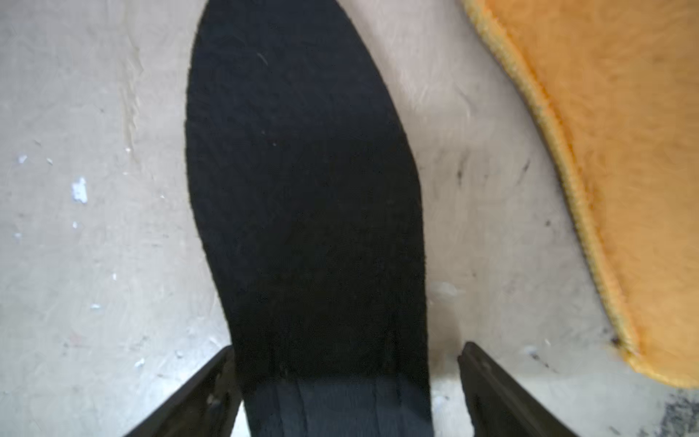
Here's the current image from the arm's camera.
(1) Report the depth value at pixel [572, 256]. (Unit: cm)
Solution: 9.6 centimeters.
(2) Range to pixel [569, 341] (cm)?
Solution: 10.0 centimeters.
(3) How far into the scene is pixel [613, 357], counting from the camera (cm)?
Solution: 10.0 centimeters.
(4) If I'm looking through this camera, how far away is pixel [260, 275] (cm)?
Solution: 9.0 centimeters.
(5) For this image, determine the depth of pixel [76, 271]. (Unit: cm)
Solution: 9.4 centimeters.
